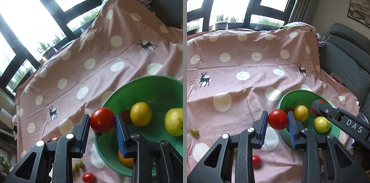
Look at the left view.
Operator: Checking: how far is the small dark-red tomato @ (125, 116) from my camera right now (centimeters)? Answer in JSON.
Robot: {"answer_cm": 23.0}
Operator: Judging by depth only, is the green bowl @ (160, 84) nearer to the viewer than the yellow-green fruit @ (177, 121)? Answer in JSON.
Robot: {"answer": false}
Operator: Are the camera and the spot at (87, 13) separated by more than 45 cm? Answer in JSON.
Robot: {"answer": true}
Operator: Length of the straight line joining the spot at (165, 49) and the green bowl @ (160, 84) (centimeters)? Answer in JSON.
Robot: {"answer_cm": 29.4}
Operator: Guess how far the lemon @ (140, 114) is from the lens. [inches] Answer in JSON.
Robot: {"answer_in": 7.4}
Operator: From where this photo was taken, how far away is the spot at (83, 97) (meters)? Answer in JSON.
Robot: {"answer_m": 0.437}
